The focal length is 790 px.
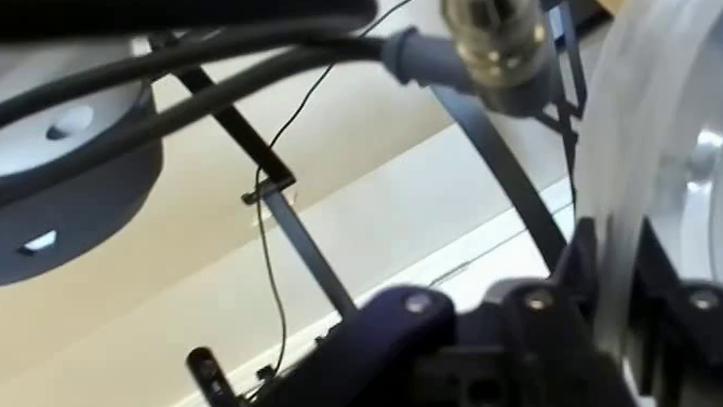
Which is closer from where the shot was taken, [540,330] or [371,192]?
[540,330]

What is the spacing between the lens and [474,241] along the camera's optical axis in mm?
2380

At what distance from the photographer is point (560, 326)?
0.113 meters

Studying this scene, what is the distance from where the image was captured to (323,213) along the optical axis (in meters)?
2.286

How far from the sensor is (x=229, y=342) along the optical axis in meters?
2.326

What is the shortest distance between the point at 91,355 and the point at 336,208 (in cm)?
77.4

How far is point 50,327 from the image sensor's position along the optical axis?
2243 millimetres

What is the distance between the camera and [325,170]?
2231mm

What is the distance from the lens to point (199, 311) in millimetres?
2279

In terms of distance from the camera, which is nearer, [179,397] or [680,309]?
[680,309]

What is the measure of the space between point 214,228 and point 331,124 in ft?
1.372

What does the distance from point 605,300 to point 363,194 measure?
2.158 m

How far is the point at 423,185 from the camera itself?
229.6cm

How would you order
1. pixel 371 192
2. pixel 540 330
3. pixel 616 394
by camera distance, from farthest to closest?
pixel 371 192
pixel 540 330
pixel 616 394

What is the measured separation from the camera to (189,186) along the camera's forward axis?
2147 mm

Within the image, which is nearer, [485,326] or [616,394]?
[616,394]

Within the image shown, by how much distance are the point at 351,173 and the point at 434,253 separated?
36.8cm

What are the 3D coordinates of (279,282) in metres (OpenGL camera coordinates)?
(-0.225, -0.222, -2.285)

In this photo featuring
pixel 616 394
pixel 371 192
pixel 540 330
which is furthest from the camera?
pixel 371 192

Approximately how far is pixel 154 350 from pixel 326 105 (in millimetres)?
840

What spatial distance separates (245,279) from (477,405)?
7.134 ft

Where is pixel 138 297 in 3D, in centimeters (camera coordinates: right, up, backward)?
(-59.2, -25.4, -224.3)

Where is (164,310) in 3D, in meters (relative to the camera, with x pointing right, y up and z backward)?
(-0.530, -0.293, -2.266)
